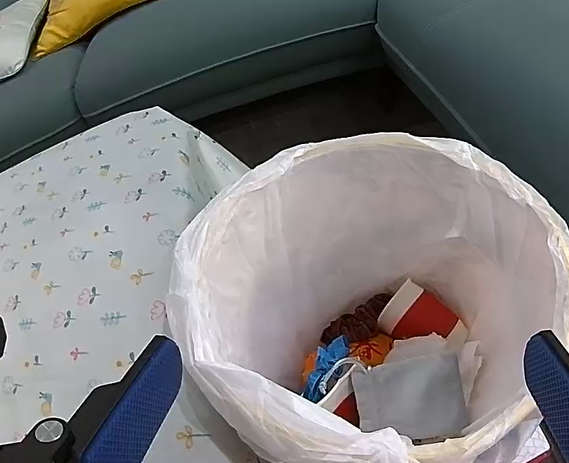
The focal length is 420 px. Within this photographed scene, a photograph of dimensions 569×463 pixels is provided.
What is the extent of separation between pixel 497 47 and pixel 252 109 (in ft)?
2.62

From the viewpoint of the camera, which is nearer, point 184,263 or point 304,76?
point 184,263

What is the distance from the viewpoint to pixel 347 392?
0.36 meters

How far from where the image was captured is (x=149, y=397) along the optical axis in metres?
0.09

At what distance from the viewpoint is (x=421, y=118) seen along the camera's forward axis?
105.2 centimetres

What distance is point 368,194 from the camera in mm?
357

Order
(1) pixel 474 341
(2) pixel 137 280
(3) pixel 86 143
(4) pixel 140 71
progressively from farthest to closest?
(4) pixel 140 71 > (3) pixel 86 143 > (1) pixel 474 341 > (2) pixel 137 280

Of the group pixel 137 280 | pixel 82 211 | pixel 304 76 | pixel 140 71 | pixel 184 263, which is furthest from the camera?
pixel 304 76

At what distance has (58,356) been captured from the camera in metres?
0.29

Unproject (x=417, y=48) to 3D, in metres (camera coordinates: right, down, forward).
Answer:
(0.224, -0.319, 0.669)

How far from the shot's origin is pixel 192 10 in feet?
2.70

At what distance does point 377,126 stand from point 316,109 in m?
0.19

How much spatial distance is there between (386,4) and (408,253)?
63.0cm

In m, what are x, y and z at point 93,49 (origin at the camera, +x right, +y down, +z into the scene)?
(-0.453, -0.405, 0.852)

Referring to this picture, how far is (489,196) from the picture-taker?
0.964ft

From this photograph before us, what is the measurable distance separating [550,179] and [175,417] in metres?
0.45

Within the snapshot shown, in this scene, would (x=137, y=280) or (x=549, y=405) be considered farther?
(x=137, y=280)

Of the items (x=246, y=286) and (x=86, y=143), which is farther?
(x=86, y=143)

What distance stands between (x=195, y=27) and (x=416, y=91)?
0.47 m

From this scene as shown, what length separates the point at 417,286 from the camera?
0.40m

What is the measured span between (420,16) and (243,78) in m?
0.39

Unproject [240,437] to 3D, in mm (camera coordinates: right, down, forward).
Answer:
(-29, 117, 225)

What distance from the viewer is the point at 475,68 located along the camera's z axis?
54.0 centimetres
